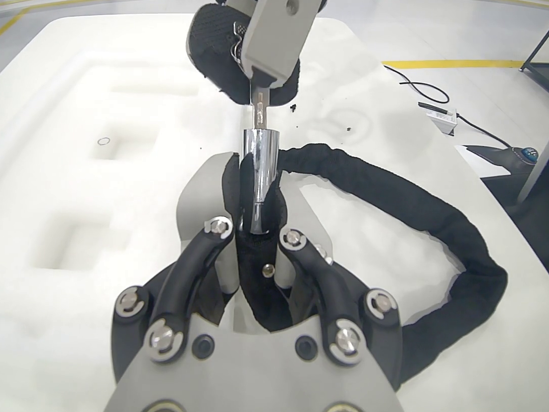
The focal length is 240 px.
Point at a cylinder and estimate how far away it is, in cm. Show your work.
Pixel: (258, 166)
Endpoints: (258, 234), (260, 129)
Span in the image = sqrt((260 - 258)^2 + (234 - 129)^2) = 105 px
Physical span: about 4.9 cm
Depth = focal length * physical span / span in the image = 240 * 4.9 / 105 = 11.2 cm
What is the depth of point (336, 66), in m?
0.387
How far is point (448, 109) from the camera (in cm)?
122.0
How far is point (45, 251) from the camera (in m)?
0.152
